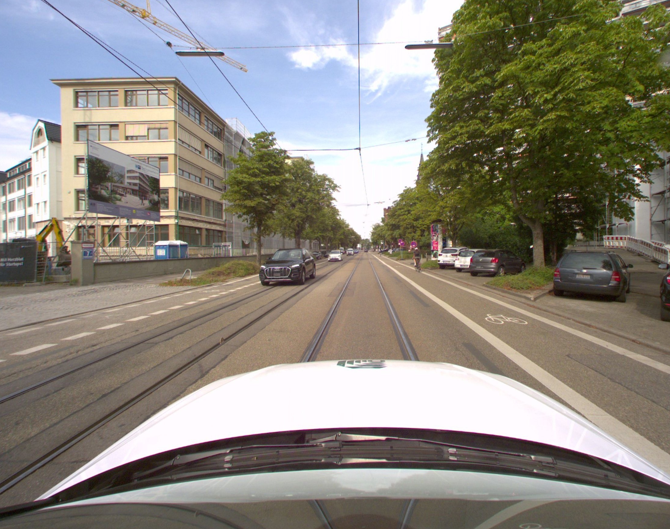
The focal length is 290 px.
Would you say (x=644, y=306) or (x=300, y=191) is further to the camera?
(x=300, y=191)

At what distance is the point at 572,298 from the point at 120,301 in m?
14.4

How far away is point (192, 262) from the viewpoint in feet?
74.4

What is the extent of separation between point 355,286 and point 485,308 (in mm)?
5642

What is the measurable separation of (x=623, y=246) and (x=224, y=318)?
1123 inches

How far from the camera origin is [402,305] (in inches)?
310

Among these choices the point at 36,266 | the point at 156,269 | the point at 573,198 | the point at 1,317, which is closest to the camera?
the point at 1,317

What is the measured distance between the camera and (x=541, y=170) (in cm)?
1163

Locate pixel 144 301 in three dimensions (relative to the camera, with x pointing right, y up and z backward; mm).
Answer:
(-6526, -1226, -10835)

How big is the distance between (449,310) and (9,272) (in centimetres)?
1925

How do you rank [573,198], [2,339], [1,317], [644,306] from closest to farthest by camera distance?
[2,339]
[644,306]
[1,317]
[573,198]

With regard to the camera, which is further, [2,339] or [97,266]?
[97,266]

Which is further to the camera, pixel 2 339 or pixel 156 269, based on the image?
pixel 156 269

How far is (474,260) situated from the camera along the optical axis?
1513 cm

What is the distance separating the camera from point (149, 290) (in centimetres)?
1315

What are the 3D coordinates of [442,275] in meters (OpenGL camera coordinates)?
(6.44, -0.64, -17.06)

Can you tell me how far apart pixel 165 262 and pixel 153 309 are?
41.1ft

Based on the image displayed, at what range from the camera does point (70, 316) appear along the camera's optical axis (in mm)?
8452

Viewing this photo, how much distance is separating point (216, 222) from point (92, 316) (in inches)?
1525

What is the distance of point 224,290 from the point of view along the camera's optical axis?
40.8ft

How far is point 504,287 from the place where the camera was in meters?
10.1

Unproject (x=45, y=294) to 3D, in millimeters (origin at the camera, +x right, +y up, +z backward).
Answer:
(-10728, -1063, -11961)

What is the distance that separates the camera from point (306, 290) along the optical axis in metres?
11.5
